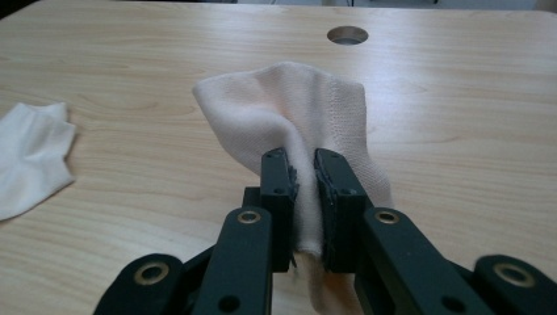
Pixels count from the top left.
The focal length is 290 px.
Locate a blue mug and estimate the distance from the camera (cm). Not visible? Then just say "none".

none

Locate the table and estimate the distance from the camera (cm). Not visible? Then just say "none".

x=460, y=99, 26.0 cm

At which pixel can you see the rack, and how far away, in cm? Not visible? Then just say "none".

none

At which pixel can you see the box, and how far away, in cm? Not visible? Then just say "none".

none

